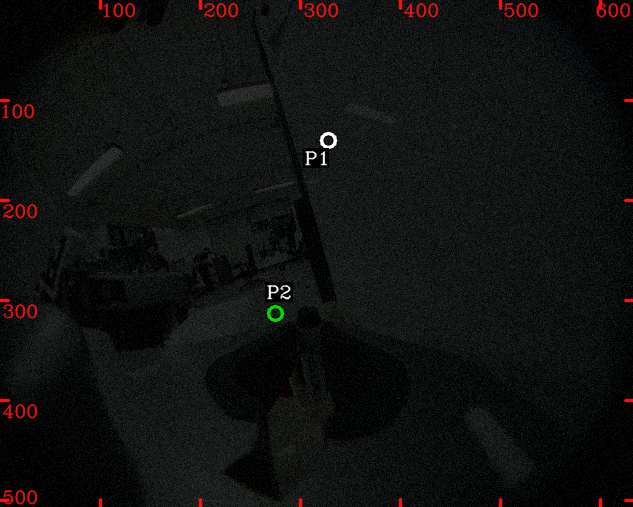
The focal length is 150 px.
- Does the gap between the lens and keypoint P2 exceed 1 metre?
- yes
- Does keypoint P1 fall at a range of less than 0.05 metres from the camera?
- no
